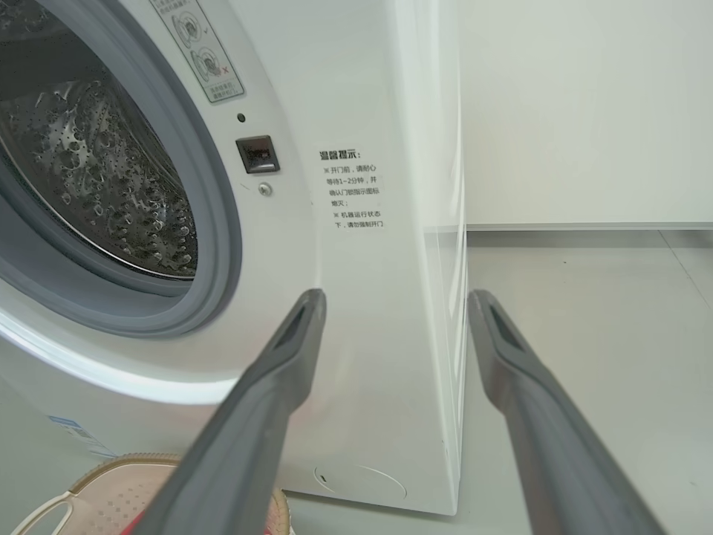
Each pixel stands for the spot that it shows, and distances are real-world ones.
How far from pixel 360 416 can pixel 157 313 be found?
210 mm

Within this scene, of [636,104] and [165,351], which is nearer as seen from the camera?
[165,351]

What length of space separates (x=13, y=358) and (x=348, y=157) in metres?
0.496

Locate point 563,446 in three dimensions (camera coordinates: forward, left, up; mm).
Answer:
(60, -37, -32)

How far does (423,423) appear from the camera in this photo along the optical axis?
1.019 feet

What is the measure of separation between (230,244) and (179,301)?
9.2 centimetres

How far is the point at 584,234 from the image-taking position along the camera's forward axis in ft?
2.950

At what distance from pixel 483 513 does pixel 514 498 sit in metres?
0.044

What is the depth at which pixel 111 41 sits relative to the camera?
0.208 m

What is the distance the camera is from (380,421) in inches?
12.72

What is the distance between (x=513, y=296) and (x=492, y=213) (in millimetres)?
205

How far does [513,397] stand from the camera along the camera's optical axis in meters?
0.075

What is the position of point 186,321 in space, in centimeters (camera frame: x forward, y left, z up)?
(33.1, 15.1, -4.8)

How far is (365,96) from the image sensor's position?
0.175 meters

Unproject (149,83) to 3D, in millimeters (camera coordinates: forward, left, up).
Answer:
(217, 116, 103)

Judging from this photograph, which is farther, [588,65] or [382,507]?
[588,65]

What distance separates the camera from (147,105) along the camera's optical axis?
8.79 inches

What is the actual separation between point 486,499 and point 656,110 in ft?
2.418

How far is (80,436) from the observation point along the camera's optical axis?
0.543 metres

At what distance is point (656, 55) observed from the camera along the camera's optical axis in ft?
1.972

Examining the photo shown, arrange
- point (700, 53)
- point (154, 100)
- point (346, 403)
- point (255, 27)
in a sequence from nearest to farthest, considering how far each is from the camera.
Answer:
point (255, 27) < point (154, 100) < point (346, 403) < point (700, 53)

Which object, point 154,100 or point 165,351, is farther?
point 165,351

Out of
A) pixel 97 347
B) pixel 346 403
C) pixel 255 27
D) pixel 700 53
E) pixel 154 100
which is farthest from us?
pixel 700 53
